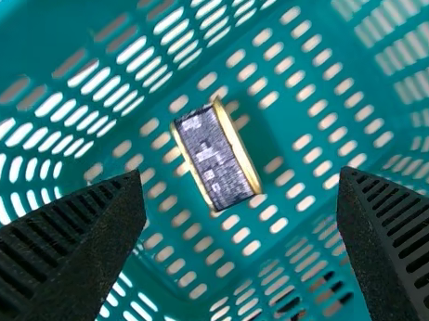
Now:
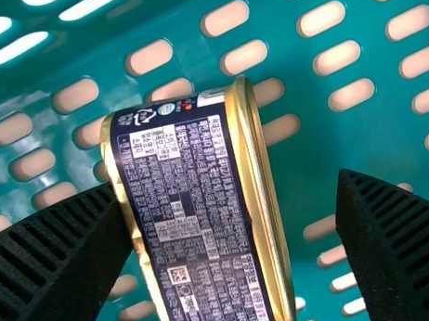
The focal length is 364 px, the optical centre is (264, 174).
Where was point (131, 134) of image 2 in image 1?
[182, 123]
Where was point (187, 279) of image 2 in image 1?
[213, 176]
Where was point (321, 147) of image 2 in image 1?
[261, 126]
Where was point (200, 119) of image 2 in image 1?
[205, 111]
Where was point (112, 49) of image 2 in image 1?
[162, 103]
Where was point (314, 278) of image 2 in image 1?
[277, 193]
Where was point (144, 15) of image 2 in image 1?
[174, 86]
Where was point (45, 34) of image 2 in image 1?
[142, 98]
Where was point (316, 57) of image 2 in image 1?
[248, 88]
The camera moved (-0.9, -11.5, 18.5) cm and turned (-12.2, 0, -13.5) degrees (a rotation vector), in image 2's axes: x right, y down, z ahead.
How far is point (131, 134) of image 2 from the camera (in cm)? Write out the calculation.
Same point in image 1: (182, 123)
Lens distortion: small
With the camera's turn undone = (182, 123) rotated by (12.2, 0, 13.5) degrees = (202, 22)
Parallax in y = 22 - 134 = -112 px
Pixels from centre = 22 - 174 = -152 px
Depth = (focal length * move down - pixels from centre * move ahead) / parallax = (364 * (-11.5) - (-152) * 18.5) / (-112) = (-4186 - (-2812)) / (-112) = -1374 / (-112) = 12.3 cm
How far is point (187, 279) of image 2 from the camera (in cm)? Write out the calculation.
Same point in image 1: (213, 176)
Lens distortion: small
With the camera's turn undone = (213, 176) rotated by (12.2, 0, 13.5) degrees = (222, 86)
Parallax in y = 86 - 279 = -193 px
Pixels from centre = 86 - 174 = -88 px
Depth = (focal length * move down - pixels from centre * move ahead) / parallax = (364 * (-11.5) - (-88) * 18.5) / (-193) = (-4186 - (-1628)) / (-193) = -2558 / (-193) = 13.3 cm
